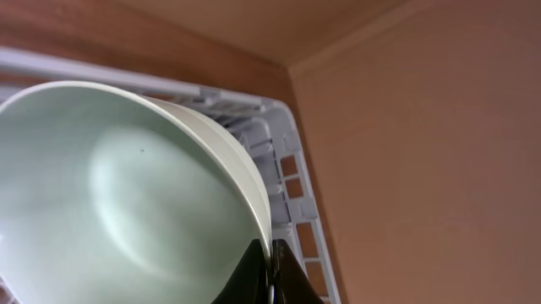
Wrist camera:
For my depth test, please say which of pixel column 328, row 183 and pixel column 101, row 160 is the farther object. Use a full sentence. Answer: In terms of distance to the camera, between pixel column 328, row 183 and pixel column 101, row 160 the larger belongs to pixel column 328, row 183.
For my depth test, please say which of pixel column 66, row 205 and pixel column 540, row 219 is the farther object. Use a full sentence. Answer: In terms of distance to the camera, between pixel column 66, row 205 and pixel column 540, row 219 the larger belongs to pixel column 540, row 219.
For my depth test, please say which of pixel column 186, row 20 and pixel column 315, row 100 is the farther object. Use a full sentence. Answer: In terms of distance to the camera, between pixel column 186, row 20 and pixel column 315, row 100 the larger belongs to pixel column 315, row 100.
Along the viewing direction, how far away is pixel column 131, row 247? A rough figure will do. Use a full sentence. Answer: Measured from the camera, pixel column 131, row 247 is 13 cm away.
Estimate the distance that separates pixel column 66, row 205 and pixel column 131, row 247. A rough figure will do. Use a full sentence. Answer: As the crow flies, pixel column 66, row 205 to pixel column 131, row 247 is 3 cm.
